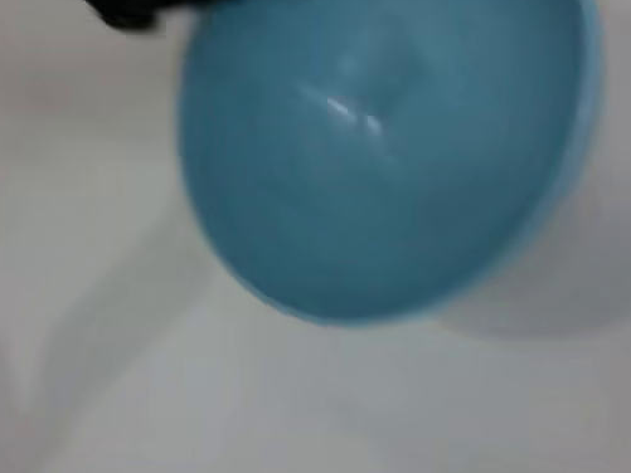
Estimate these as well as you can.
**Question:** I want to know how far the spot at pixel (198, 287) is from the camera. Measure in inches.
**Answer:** It's 14.8 in away.

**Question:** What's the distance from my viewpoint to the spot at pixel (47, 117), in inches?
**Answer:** Approximately 19.1 in.

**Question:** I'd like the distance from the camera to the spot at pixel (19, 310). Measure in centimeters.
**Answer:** Estimated at 42.4 cm.

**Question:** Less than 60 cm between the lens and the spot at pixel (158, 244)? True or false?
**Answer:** true

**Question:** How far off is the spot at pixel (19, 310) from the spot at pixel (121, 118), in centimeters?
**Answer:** Around 12.6 cm, point to point.

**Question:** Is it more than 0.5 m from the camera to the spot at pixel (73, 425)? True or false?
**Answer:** false

